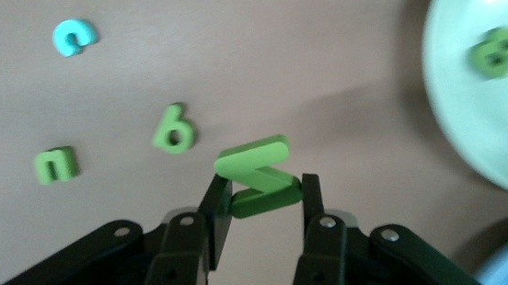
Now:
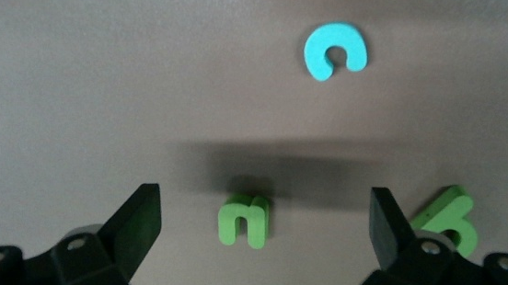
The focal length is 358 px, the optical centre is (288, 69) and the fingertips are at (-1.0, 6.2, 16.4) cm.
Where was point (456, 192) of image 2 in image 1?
[171, 105]
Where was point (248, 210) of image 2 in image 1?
[52, 154]
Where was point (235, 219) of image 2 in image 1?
[45, 163]
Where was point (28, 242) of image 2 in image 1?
out of view
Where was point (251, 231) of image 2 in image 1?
[59, 169]
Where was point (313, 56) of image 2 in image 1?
[59, 42]
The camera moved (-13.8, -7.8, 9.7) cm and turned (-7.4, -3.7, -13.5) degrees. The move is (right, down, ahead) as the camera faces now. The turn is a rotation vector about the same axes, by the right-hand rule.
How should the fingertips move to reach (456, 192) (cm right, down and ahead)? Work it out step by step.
Same point in image 1: (171, 105)
Lens distortion: small
Without the rotation = (171, 105) rotated by (7.4, 3.7, 13.5) degrees = (196, 34)
Shift in x = 196 - 456 = -260 px
Pixels from centre = 196 - 288 = -92 px
Depth = (focal length * move right - pixels from centre * move ahead) / shift = (358 * (-13.8) - (-92) * 9.7) / (-260) = (-4940.4 - (-892.4)) / (-260) = -4048 / (-260) = 15.6 cm
Right of the camera = (x - centre x) * depth / focal length = (456 - 288) * 15.6 / 358 = 7.3 cm
Down from the camera = (y - centre y) * depth / focal length = (192 - 69) * 15.6 / 358 = 5.4 cm
From the fingertips = (right, down, depth) - fingertips = (7.3, 5.4, 15.6) - (-1.0, 6.2, 16.4) = (8.3, -0.8, -0.8) cm
If I closed now, would that point be between the fingertips? no
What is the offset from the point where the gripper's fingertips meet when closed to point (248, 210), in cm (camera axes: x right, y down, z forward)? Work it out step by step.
Same point in image 1: (52, 154)
Lens distortion: small
Without the rotation = (52, 154) rotated by (7.4, 3.7, 13.5) degrees = (79, 53)
Shift in x = 79 - 248 = -169 px
Pixels from centre = 79 - 288 = -209 px
Depth = (focal length * move right - pixels from centre * move ahead) / shift = (358 * (-13.8) - (-209) * 9.7) / (-169) = (-4940.4 - (-2027.3)) / (-169) = -2913.1 / (-169) = 17.2 cm
Right of the camera = (x - centre x) * depth / focal length = (248 - 288) * 17.2 / 358 = -1.9 cm
Down from the camera = (y - centre y) * depth / focal length = (210 - 69) * 17.2 / 358 = 6.8 cm
From the fingertips = (right, down, depth) - fingertips = (-1.9, 6.8, 17.2) - (-1.0, 6.2, 16.4) = (-0.9, 0.6, 0.8) cm
If I closed now, would that point be between the fingertips? maybe
